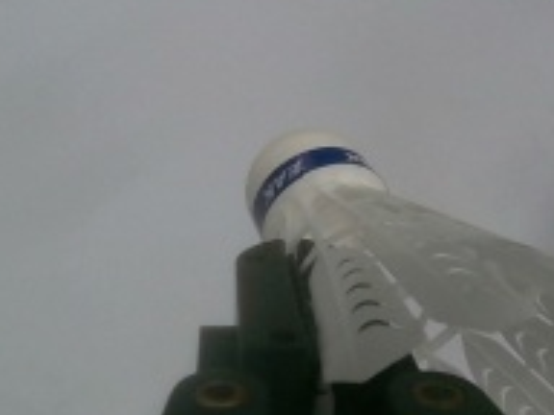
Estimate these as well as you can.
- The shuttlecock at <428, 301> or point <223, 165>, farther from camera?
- That's point <223, 165>.
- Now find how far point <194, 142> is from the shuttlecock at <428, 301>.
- Around 0.232 m, point to point.
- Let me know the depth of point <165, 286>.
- That's 0.286 m.
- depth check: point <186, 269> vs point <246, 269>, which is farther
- Probably point <186, 269>.
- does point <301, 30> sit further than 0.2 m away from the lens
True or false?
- True
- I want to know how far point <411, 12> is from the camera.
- 0.430 m, roughly.
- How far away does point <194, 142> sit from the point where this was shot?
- 0.323 m, roughly.
